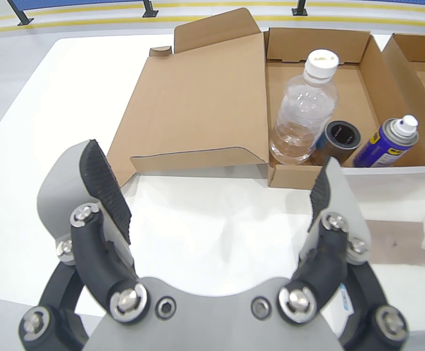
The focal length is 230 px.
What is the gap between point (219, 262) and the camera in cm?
31.1

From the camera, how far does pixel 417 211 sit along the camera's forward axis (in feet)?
1.02

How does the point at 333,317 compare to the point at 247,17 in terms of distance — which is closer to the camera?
the point at 333,317

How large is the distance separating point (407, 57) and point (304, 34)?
0.24 meters

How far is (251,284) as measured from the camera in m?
0.30

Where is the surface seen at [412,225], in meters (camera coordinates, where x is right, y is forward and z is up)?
(0.284, 0.305, -0.072)

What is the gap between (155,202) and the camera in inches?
13.93

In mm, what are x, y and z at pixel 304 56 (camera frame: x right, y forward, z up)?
(198, 447, 255)

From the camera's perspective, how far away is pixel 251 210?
0.34 metres

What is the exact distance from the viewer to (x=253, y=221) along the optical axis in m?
0.33

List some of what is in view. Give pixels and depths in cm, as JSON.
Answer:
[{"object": "spray can", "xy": [385, 144], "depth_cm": 27.3}]

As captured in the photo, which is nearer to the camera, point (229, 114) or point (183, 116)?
point (229, 114)

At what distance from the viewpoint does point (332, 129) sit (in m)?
0.30

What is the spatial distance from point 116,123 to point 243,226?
0.30 m

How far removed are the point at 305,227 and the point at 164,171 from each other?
0.23m

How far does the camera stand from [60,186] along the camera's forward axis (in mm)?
92

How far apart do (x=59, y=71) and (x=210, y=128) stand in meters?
0.43

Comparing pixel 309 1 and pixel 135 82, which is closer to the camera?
pixel 135 82
